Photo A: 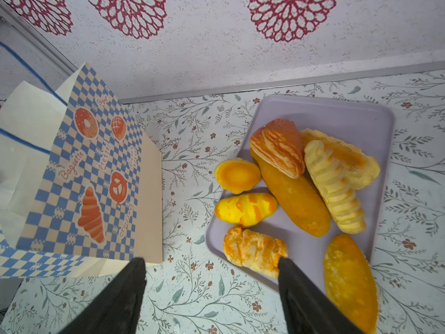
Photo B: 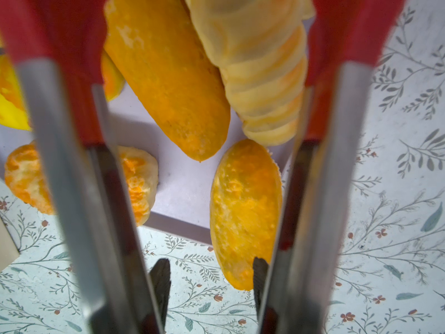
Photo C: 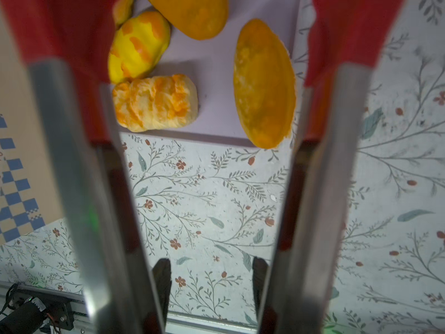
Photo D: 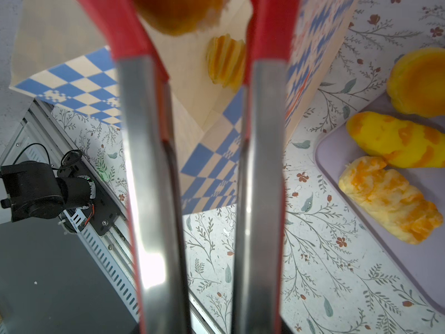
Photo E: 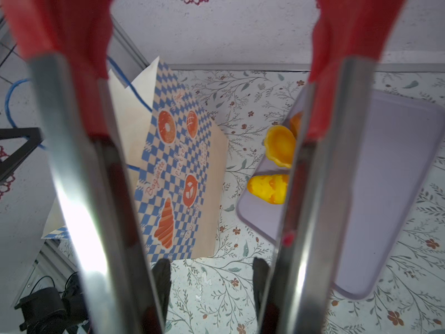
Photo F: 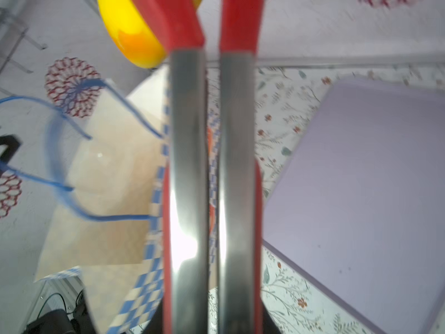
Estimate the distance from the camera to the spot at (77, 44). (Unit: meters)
0.537m

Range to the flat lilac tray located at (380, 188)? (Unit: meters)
0.344m

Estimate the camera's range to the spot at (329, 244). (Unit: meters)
0.347m

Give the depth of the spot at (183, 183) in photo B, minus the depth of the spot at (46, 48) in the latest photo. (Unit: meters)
-0.292m

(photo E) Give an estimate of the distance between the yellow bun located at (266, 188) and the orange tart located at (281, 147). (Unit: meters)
0.086m

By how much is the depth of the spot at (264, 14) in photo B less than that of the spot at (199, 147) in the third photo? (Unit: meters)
0.189m

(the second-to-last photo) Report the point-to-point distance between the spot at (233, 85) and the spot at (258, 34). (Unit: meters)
0.137m

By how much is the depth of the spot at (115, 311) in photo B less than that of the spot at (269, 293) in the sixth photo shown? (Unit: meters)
0.315m

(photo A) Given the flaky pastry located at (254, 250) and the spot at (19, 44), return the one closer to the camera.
the flaky pastry located at (254, 250)

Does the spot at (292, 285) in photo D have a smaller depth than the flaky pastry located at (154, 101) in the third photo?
nope

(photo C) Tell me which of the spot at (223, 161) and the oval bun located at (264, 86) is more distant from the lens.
the spot at (223, 161)

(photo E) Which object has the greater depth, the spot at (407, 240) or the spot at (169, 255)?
the spot at (407, 240)

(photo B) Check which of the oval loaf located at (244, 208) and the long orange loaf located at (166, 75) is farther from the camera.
the oval loaf

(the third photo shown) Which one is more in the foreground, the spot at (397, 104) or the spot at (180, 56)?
the spot at (397, 104)

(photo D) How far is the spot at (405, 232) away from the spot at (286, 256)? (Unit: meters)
0.153m

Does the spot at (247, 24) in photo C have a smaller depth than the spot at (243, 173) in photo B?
nope

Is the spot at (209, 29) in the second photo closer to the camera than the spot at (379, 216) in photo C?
yep

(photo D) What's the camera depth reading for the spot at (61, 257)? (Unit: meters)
0.426m

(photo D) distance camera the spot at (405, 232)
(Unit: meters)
0.244m

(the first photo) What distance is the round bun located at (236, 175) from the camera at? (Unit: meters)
0.379m

